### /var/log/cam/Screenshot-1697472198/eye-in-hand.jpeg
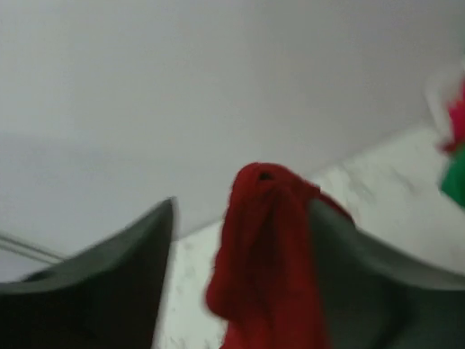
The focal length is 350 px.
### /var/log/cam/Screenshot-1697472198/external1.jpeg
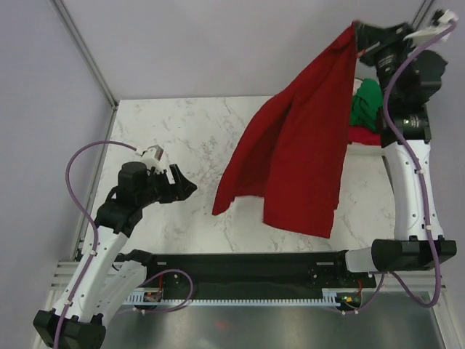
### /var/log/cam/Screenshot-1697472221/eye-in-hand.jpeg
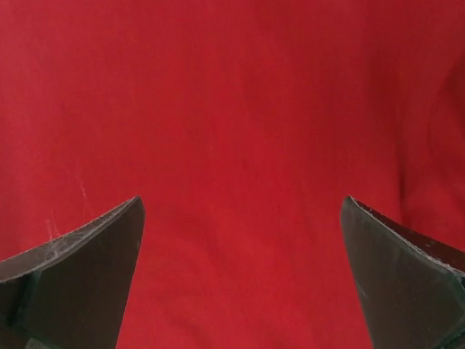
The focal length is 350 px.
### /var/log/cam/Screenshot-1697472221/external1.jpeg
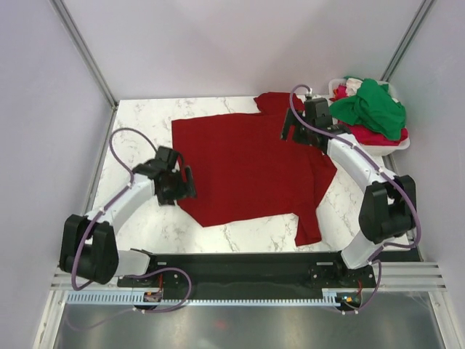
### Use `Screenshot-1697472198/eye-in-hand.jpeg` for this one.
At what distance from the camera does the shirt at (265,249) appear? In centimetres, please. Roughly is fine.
16 cm

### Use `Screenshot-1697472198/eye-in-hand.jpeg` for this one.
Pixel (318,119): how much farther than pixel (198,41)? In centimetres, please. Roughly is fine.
12 cm

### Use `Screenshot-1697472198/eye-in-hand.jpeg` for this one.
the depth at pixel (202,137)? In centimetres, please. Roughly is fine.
63 cm

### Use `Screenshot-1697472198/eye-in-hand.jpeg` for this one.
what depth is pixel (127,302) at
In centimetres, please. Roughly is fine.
9 cm

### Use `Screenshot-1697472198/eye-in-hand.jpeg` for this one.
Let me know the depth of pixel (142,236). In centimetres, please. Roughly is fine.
10 cm

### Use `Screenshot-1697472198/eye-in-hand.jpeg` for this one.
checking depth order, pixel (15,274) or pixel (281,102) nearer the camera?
pixel (281,102)

